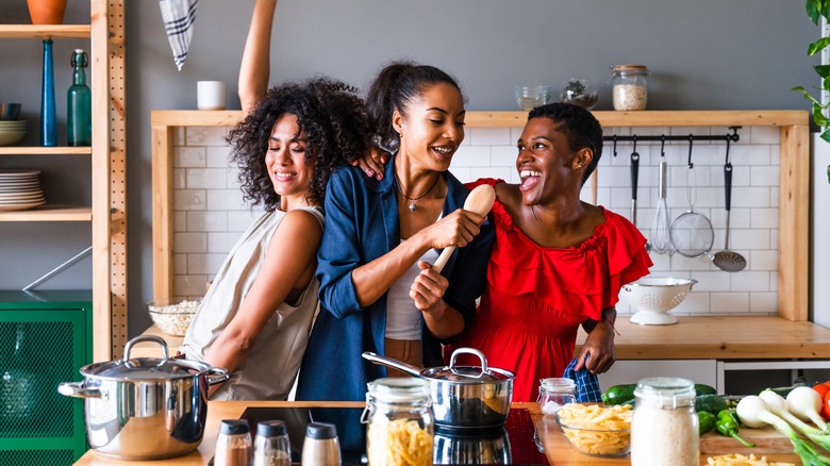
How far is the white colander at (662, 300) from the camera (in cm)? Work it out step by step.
Opposite edges: (620, 291), (690, 291)
Actual size ~ 30.0 cm
Size in pixels = 690 - 620 = 70 px
Focal length ~ 990 px
Depth = focal length * actual size / size in pixels = 990 * 30.0 / 70 = 424.3 cm
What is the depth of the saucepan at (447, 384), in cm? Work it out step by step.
Opposite edges: (362, 354), (508, 415)
Actual size ~ 32.2 cm
Size in pixels = sqrt((508 - 362)**2 + (415 - 354)**2) = 158 px
Depth = focal length * actual size / size in pixels = 990 * 32.2 / 158 = 201.8 cm
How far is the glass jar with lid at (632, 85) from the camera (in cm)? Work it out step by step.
Opposite edges: (629, 64), (629, 110)
Actual size ~ 20.3 cm
Size in pixels = 110 - 64 = 46 px
Depth = focal length * actual size / size in pixels = 990 * 20.3 / 46 = 436.9 cm
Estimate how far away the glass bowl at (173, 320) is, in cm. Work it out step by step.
Opposite edges: (147, 306), (199, 306)
Actual size ~ 20.9 cm
Size in pixels = 199 - 147 = 52 px
Depth = focal length * actual size / size in pixels = 990 * 20.9 / 52 = 397.9 cm
